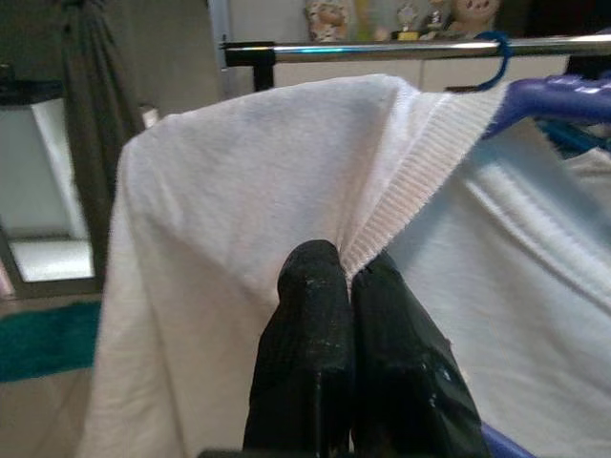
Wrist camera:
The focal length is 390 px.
Q: How far does the camera sit from the spot at pixel 524,410?
A: about 10.2 cm
Q: How far does the camera sit from the spot at pixel 447,174?
A: about 8.3 cm
Q: How far does the camera sit from the spot at pixel 76,119?
A: about 103.5 cm
Q: How far does the camera sit from the spot at pixel 438,172?
A: about 8.4 cm
